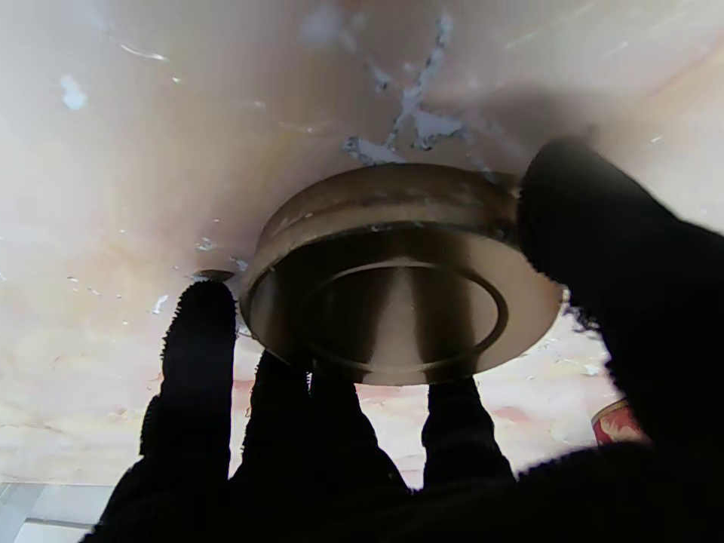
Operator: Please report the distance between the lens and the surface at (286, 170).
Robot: ~0.099 m.
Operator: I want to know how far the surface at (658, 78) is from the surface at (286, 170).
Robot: ~0.079 m.
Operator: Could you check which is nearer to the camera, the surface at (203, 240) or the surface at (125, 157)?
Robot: The surface at (125, 157).
